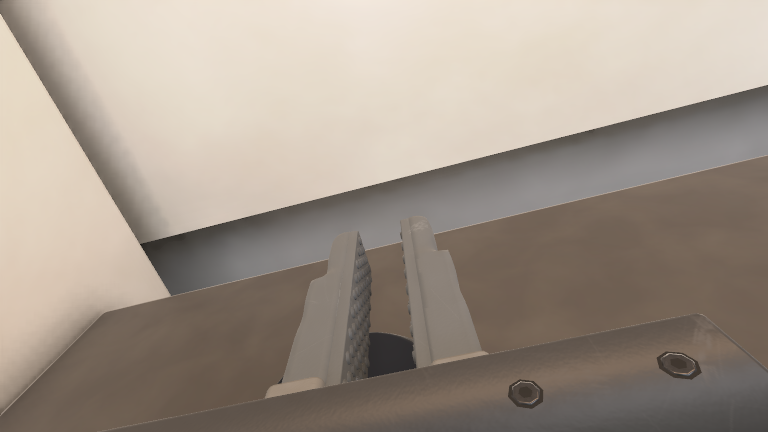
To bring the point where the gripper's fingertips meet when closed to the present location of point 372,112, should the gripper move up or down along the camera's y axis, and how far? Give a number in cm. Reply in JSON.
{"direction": "up", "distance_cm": 13.5}

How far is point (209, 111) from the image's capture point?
1.494 ft

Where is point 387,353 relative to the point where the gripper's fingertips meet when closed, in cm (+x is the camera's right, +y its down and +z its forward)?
(0.1, 4.7, 1.4)

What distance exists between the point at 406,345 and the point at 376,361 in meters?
0.015

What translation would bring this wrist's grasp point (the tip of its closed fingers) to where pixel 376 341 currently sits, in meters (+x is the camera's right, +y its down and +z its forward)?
(-0.004, 0.045, 0.023)

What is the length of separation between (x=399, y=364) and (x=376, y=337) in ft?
0.070

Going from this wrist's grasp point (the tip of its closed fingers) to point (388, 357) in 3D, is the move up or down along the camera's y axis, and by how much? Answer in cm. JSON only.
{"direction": "down", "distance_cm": 4.8}

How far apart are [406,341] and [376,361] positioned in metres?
0.016

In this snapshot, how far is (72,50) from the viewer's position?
0.426m

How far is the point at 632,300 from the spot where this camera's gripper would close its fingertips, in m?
0.168

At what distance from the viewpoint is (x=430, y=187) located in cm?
64.8

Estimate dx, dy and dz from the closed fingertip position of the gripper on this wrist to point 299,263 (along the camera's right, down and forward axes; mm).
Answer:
(-155, 75, 555)

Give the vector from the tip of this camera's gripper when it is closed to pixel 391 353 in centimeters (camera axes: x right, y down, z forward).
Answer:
(0.3, 4.7, 1.4)

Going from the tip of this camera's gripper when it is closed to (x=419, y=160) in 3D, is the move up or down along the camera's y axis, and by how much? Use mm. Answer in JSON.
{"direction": "up", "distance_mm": 81}

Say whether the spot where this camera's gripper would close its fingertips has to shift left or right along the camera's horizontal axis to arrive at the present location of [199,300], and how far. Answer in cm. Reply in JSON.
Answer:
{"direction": "left", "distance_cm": 17.4}

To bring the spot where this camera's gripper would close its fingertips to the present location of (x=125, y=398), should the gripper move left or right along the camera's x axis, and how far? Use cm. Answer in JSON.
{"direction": "left", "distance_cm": 17.9}

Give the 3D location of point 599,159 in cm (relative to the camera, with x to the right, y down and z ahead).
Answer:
(35.2, -9.2, 63.0)

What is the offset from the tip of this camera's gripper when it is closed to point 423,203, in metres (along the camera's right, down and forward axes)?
(0.067, -0.033, 0.507)

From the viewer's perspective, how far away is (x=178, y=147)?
0.473 metres

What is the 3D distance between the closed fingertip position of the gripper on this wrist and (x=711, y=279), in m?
0.206
